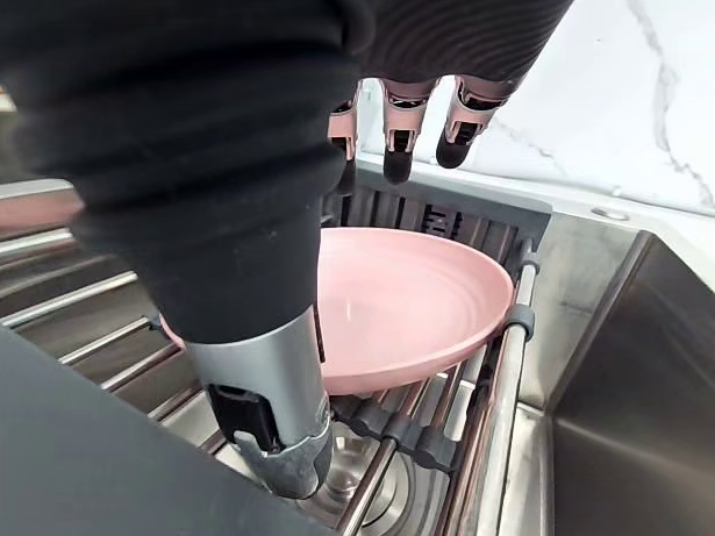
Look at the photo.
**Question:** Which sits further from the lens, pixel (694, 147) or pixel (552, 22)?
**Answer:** pixel (694, 147)

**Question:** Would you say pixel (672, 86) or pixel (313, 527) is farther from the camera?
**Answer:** pixel (672, 86)

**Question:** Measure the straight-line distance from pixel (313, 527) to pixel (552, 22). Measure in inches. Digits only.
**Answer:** 4.8

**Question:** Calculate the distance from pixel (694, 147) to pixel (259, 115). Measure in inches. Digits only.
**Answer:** 18.9

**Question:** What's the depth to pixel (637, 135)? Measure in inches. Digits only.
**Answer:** 14.9

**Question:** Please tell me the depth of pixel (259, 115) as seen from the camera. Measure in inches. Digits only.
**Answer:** 2.0

